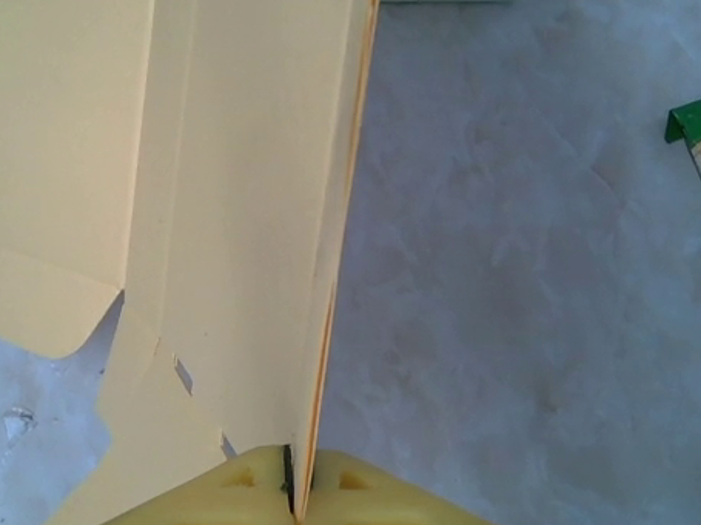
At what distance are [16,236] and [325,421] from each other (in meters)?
0.168

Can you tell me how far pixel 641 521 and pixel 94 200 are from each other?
1.074 feet

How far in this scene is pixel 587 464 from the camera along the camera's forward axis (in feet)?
1.117

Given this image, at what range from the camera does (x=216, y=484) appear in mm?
78

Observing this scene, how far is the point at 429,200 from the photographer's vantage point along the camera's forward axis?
1.108ft

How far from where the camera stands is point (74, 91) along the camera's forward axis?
218 millimetres

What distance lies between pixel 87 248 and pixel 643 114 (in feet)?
1.105

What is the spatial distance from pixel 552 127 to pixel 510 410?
0.167m

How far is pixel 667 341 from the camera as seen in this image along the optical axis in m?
0.368

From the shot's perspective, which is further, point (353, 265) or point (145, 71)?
point (353, 265)

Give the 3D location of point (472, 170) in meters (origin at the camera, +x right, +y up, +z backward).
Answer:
(0.068, 0.052, -0.349)

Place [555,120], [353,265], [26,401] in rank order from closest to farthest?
[26,401]
[353,265]
[555,120]

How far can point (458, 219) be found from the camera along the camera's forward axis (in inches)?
13.43

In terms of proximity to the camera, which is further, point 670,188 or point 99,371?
point 670,188

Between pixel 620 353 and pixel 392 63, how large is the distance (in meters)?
0.209

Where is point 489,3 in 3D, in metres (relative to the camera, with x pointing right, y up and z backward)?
(0.083, 0.156, -0.370)

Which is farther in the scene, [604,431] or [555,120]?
[555,120]

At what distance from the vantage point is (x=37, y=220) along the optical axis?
234mm

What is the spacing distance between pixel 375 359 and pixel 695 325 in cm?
20.0

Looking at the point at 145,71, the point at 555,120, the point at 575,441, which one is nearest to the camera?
the point at 145,71

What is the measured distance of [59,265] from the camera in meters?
0.235

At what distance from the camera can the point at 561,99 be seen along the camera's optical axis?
14.71 inches

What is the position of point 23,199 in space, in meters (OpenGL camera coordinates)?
(-0.133, 0.026, -0.234)
